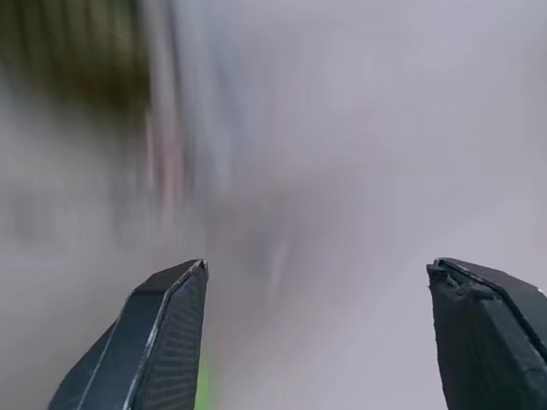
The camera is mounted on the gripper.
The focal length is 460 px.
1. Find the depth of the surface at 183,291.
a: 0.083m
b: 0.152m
a
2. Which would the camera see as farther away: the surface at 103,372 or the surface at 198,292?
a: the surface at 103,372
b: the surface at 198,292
b
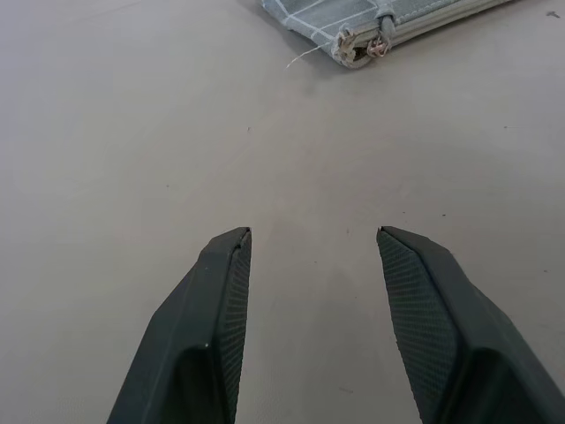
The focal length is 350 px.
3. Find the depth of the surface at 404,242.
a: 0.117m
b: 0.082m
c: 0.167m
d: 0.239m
b
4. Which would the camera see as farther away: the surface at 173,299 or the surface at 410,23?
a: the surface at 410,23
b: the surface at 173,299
a
